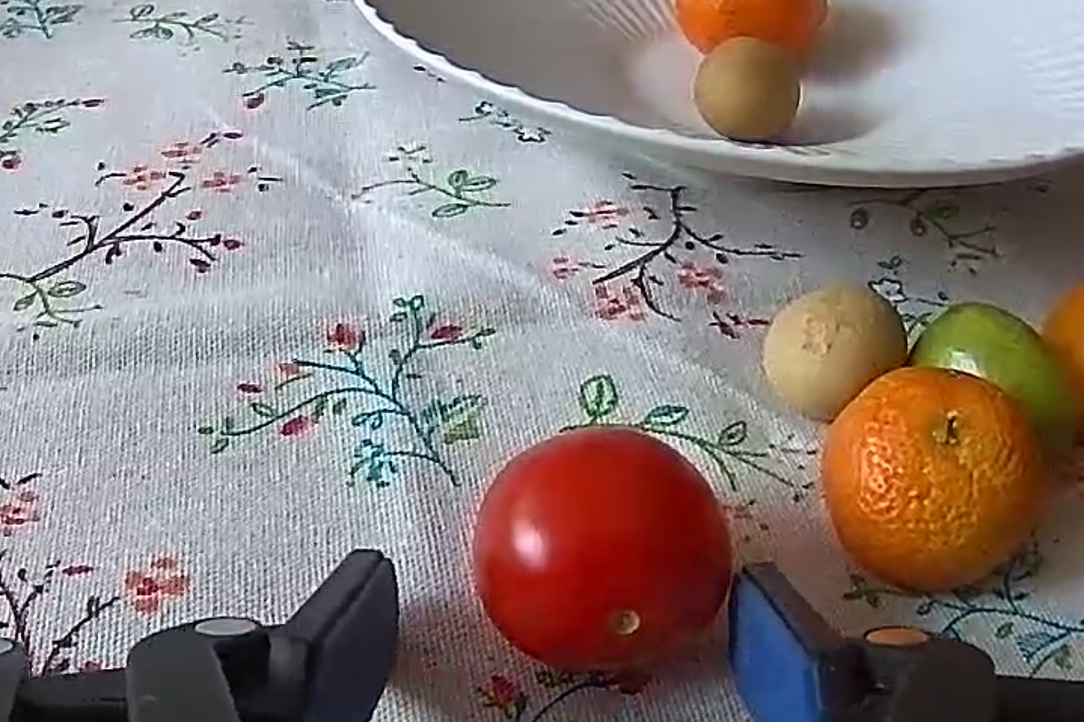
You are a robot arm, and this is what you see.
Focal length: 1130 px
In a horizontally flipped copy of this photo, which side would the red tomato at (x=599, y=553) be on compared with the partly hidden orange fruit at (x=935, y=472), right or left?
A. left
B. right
B
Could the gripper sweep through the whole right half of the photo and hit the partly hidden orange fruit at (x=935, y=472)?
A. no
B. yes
B
